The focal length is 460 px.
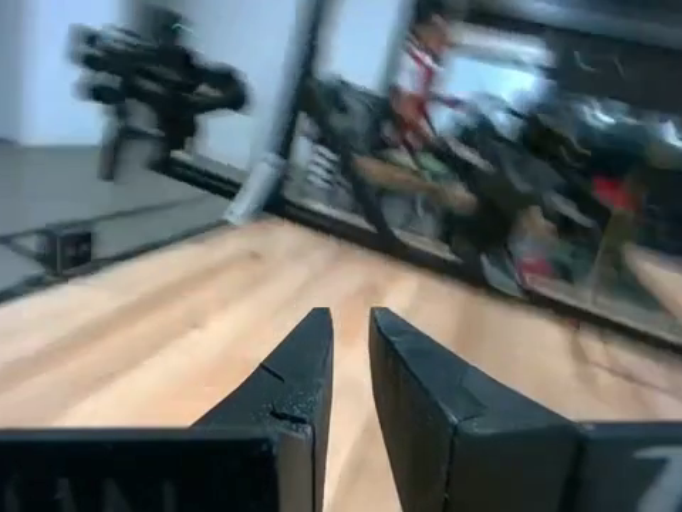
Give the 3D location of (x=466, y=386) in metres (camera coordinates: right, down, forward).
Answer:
(0.019, 0.020, 0.071)

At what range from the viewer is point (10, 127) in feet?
10.355

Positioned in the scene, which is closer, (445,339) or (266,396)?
(266,396)

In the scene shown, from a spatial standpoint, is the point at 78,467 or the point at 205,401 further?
the point at 205,401

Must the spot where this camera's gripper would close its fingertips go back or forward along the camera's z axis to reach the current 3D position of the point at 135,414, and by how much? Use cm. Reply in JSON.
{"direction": "forward", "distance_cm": 22.5}

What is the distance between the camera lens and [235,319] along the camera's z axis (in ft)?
1.692

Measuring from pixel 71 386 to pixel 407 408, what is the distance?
0.352 metres

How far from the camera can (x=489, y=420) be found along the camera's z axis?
61 mm

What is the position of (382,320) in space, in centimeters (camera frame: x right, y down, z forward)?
(0.9, 1.4, 10.0)

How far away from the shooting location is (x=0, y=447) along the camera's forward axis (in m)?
0.032

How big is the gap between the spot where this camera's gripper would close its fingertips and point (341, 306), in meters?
0.517

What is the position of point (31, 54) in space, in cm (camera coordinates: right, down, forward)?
(-212.8, -138.4, 306.5)

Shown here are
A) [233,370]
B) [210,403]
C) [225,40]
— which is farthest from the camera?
[225,40]

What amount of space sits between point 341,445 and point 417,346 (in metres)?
0.312

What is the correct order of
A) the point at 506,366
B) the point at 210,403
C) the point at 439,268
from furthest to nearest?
the point at 439,268 → the point at 506,366 → the point at 210,403

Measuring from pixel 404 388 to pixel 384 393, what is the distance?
0.013m

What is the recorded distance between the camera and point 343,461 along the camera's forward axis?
0.350 metres

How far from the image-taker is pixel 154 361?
40.3 centimetres

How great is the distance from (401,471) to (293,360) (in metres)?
0.030

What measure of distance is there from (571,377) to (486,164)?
285mm

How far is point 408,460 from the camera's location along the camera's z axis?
0.265 feet

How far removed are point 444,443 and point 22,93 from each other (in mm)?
3963

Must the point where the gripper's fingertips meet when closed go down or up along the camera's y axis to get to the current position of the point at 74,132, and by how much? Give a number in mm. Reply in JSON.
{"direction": "up", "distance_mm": 927}

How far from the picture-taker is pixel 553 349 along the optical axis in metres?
0.661

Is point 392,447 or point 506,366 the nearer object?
point 392,447

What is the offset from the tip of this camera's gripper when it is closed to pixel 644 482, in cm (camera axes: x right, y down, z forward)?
(1.9, -0.1, -7.2)

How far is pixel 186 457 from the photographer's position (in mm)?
34
